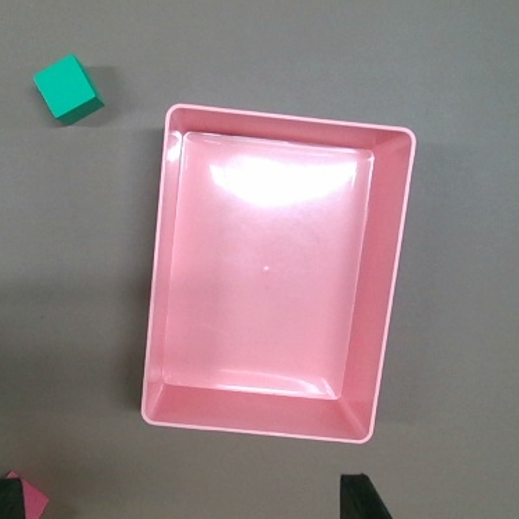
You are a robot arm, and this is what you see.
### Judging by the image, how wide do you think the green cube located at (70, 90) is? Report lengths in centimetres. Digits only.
5.4

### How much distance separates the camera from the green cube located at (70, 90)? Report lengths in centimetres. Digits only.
56.0

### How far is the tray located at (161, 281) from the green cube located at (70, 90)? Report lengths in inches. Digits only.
8.7

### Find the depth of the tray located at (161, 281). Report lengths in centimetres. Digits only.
57.6

